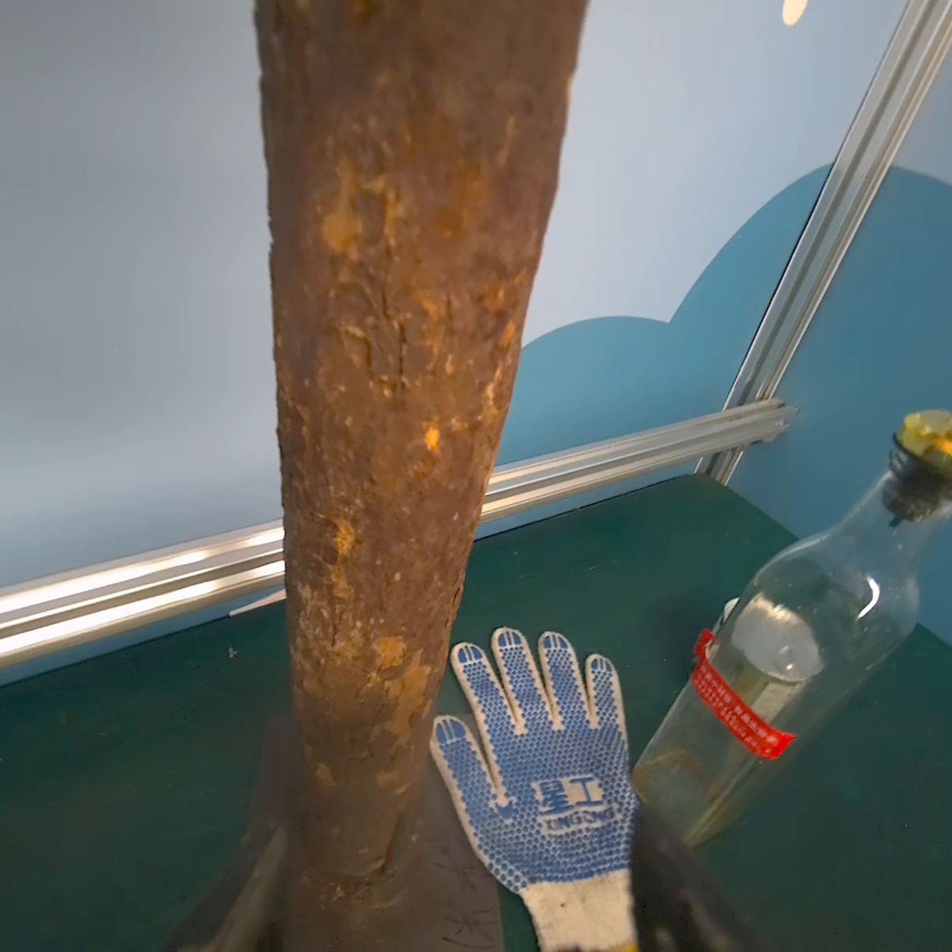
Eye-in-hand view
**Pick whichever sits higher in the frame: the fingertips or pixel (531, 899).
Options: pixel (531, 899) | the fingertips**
the fingertips

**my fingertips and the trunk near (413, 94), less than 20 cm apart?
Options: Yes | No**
Yes

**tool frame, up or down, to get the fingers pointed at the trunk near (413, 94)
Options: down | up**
up

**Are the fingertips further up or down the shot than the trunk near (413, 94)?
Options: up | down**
down

